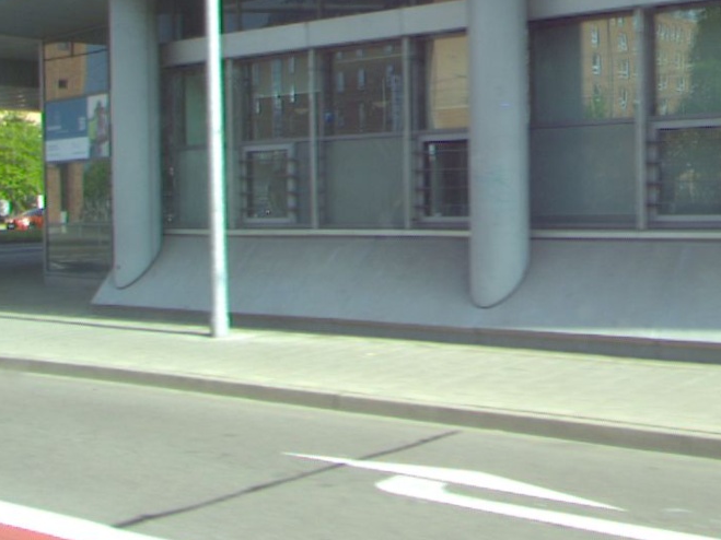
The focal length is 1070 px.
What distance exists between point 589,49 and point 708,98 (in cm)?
146

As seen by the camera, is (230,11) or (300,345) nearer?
(300,345)

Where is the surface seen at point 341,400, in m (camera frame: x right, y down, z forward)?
(-0.12, 0.98, 8.62)

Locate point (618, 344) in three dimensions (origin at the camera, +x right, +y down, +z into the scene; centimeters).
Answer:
(239, 68, 974)

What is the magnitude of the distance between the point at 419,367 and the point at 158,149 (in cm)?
671

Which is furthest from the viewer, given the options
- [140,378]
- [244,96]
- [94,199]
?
[94,199]

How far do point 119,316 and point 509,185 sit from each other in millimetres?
6347

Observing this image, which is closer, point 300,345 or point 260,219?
point 300,345

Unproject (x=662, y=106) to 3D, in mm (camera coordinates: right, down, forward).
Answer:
(3061, -1591, 10559)

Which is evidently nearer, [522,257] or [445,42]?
[522,257]

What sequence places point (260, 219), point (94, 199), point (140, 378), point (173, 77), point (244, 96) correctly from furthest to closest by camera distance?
1. point (94, 199)
2. point (260, 219)
3. point (173, 77)
4. point (244, 96)
5. point (140, 378)

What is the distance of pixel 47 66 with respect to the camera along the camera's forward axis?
66.2 feet

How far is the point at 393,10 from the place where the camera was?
498 inches

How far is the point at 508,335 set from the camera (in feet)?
34.7

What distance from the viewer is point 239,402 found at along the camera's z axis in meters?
9.06

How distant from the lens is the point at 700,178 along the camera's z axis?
10.4 m

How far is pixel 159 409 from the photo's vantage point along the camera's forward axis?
348 inches

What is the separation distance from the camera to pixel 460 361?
9.87m

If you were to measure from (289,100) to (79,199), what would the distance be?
4455mm

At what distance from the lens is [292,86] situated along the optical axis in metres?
14.3

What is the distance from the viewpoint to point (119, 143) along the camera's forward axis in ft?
48.9

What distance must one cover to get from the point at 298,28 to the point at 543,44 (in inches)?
133

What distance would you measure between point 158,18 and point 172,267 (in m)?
3.24
